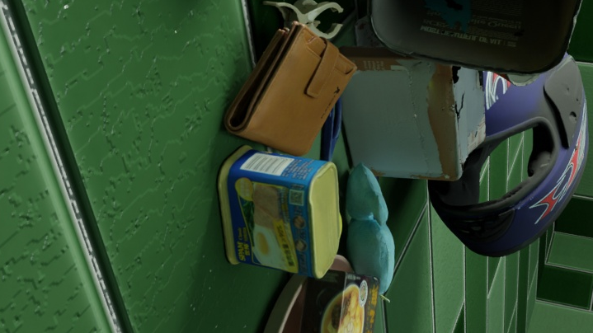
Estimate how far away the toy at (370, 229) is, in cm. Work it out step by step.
Edge pixels: (359, 164), (382, 294)
True size ~ 15.2 cm
Size in pixels = sqrt((382 - 359)**2 + (294 - 164)**2) = 132 px
Focal length ~ 760 px
Depth = focal length * true size / size in pixels = 760 * 15.2 / 132 = 87.5 cm
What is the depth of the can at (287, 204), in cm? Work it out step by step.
Edge pixels: (281, 154), (281, 270)
True size ~ 9.8 cm
Size in pixels = 270 - 154 = 116 px
Depth = focal length * true size / size in pixels = 760 * 9.8 / 116 = 64.2 cm
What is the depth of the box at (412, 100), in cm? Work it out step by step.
Edge pixels: (368, 19), (369, 168)
True size ~ 16.8 cm
Size in pixels = sqrt((369 - 368)**2 + (168 - 19)**2) = 149 px
Depth = focal length * true size / size in pixels = 760 * 16.8 / 149 = 85.7 cm
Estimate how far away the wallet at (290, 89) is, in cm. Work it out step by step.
Edge pixels: (321, 37), (260, 144)
True size ~ 10.8 cm
Size in pixels = sqrt((321 - 260)**2 + (144 - 37)**2) = 123 px
Depth = focal length * true size / size in pixels = 760 * 10.8 / 123 = 66.7 cm
